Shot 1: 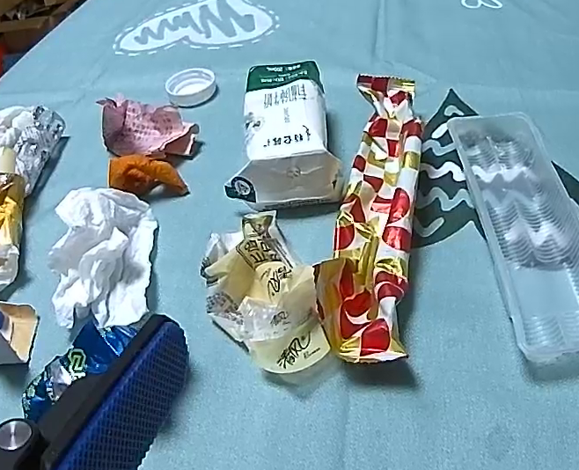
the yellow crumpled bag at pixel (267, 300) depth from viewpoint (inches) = 10
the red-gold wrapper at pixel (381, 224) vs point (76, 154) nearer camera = red-gold wrapper at pixel (381, 224)
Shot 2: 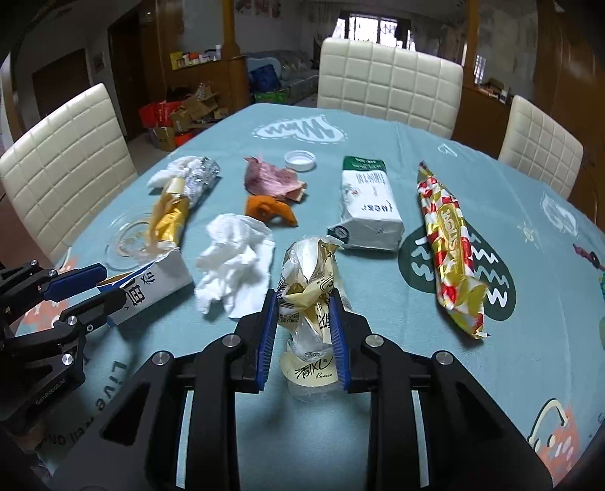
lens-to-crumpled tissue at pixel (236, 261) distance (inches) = 6
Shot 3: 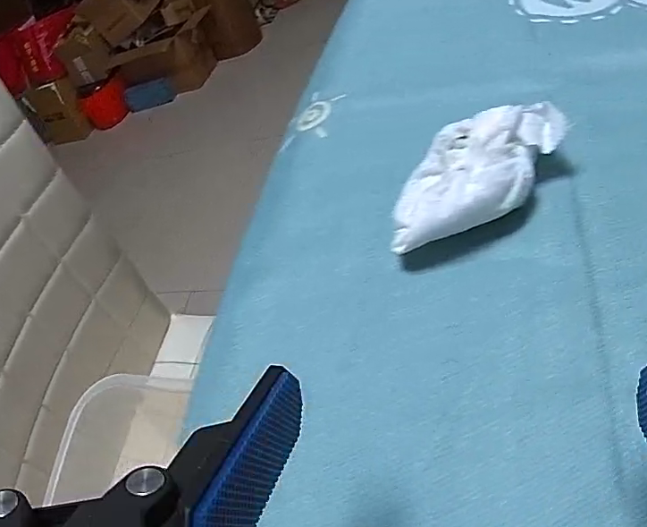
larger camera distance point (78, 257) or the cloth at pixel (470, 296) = point (78, 257)
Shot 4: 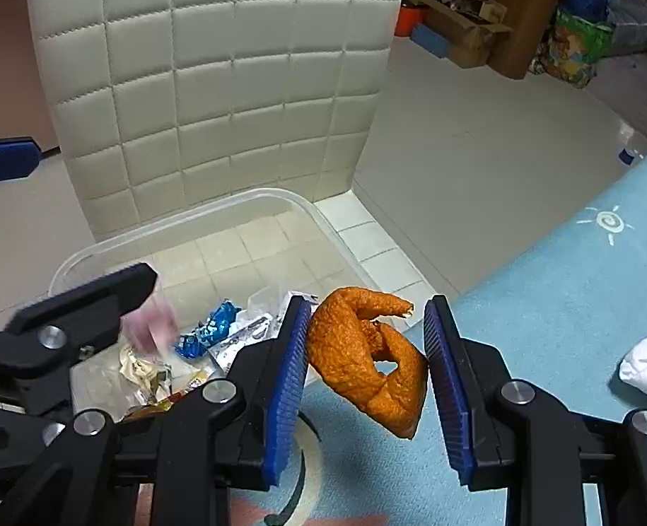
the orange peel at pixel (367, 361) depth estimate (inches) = 4
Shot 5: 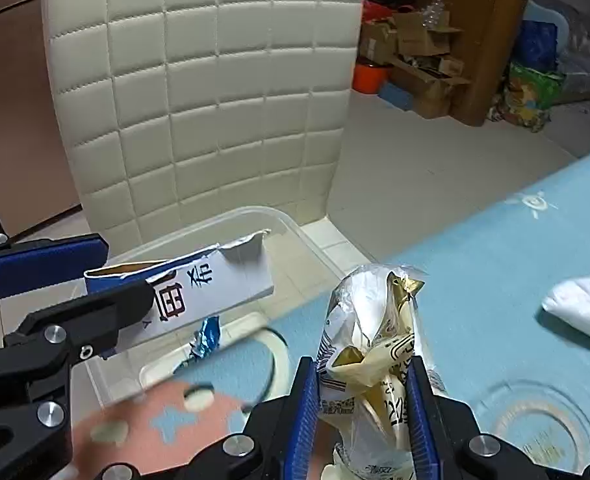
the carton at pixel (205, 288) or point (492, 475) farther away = carton at pixel (205, 288)
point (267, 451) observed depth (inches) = 3
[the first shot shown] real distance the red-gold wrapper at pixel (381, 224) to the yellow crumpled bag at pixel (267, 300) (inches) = 3
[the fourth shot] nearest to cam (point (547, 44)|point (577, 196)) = point (577, 196)
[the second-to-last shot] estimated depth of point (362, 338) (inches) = 4
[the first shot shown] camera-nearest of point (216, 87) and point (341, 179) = point (341, 179)
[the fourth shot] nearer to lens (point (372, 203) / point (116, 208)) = point (116, 208)
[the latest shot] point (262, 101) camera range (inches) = 19
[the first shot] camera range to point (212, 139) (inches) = 15
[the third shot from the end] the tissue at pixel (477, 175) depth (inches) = 8
